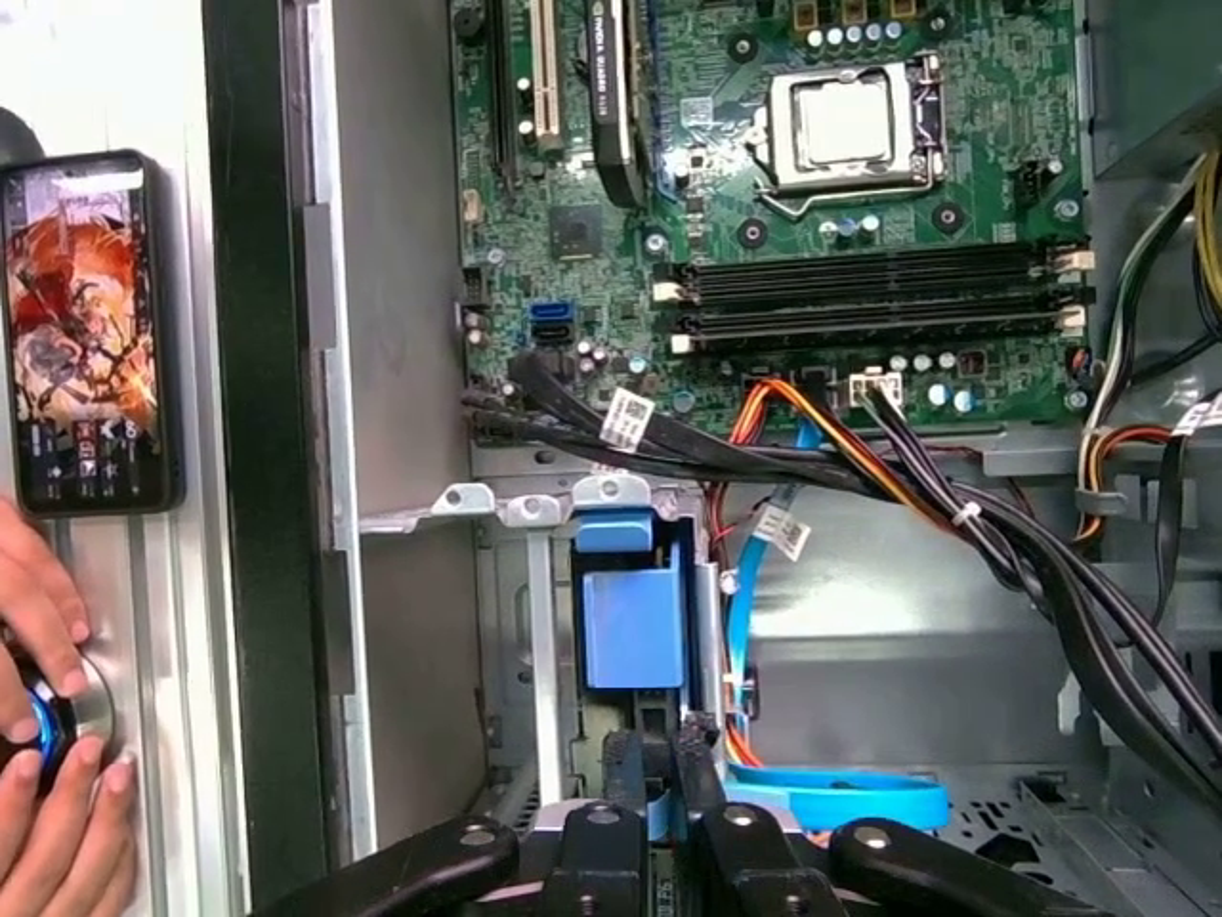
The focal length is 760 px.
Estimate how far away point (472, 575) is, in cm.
32.8
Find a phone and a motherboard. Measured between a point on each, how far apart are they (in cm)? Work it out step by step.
Phone: at (86, 339), depth ≈ 34.8 cm
Motherboard: at (825, 195), depth ≈ 29.6 cm
Gap in the image plane ≈ 33.2 cm
Depth gap = 34.8 - 29.6 = 5.2 cm
Total distance = √(gap in the image plane² + depth gap²) = √(33.2² + 5.2²) = 33.6 cm
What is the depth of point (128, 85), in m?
0.356
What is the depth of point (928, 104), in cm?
29.1
